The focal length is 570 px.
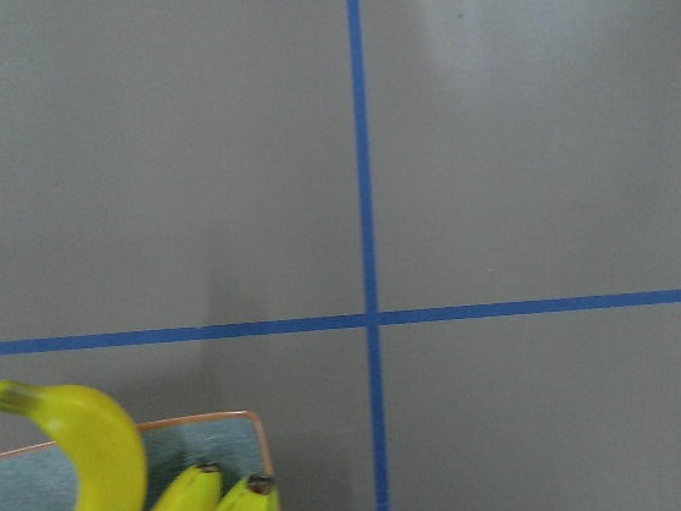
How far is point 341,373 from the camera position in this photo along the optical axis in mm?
436

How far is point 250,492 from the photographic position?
333 millimetres

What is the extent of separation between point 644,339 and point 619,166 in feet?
0.464

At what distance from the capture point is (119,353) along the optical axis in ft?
1.441

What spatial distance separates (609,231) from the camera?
0.453 m

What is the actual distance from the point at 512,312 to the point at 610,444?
0.409 feet

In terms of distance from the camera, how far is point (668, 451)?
426 mm

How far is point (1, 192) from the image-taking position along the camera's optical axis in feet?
1.506

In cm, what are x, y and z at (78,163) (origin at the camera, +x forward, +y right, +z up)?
(46.2, -20.9, 7.4)

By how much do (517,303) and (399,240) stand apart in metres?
0.106

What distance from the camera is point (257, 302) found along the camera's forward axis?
44.5 centimetres

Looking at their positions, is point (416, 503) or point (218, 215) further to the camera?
point (218, 215)

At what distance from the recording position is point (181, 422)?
37.3cm

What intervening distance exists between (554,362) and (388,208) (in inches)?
7.02

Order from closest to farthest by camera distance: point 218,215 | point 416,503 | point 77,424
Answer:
point 77,424 < point 416,503 < point 218,215

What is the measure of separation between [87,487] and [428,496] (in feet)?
0.773

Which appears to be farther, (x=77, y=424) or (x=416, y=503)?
(x=416, y=503)

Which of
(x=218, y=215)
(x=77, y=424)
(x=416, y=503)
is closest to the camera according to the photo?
(x=77, y=424)

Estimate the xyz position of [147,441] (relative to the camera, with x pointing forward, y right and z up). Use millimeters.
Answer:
(374, -126, -122)

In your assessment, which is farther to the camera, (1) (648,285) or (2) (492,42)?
(2) (492,42)

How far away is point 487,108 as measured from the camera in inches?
18.46

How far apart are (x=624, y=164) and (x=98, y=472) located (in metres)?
0.446

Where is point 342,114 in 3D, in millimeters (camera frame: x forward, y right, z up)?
(468, 2, 116)
